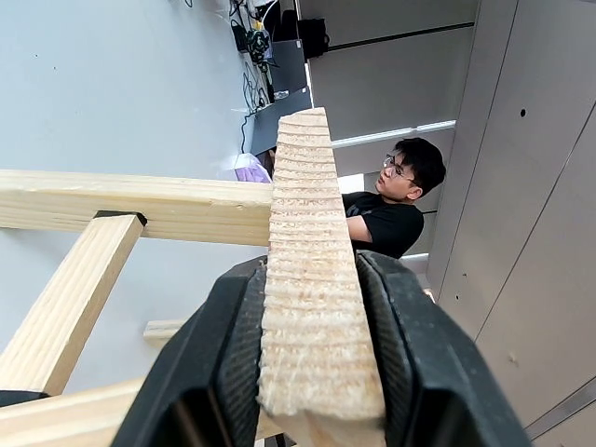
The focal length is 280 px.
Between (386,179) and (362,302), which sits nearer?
(362,302)

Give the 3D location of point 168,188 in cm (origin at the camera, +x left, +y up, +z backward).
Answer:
(6.6, 2.5, -13.3)

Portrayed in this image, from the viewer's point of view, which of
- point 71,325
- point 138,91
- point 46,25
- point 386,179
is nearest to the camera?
point 71,325

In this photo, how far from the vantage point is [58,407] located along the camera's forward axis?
83 millimetres

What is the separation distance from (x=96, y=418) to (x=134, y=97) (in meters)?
0.40

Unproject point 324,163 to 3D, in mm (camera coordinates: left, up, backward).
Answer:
(-7, 35, -124)

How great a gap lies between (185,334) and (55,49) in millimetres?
335

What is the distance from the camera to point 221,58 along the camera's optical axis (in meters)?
0.77

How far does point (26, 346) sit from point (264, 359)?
0.10 metres

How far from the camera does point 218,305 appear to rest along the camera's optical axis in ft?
0.22

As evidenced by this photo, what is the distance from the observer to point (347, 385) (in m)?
0.06

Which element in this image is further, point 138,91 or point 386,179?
point 386,179

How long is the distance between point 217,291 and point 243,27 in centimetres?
127.9

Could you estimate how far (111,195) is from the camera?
134mm

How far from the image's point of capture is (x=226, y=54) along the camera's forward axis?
0.83 m

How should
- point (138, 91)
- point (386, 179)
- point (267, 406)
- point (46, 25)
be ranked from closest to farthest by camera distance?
point (267, 406) → point (46, 25) → point (138, 91) → point (386, 179)

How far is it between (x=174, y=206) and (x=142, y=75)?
364 mm

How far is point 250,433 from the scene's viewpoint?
6.2cm

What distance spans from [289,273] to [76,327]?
0.09 metres

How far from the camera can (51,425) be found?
79 millimetres

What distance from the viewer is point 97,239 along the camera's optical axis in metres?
0.13

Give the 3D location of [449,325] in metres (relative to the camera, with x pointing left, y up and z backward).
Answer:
(-0.030, -0.018, -0.060)

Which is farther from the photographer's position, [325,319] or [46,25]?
[46,25]
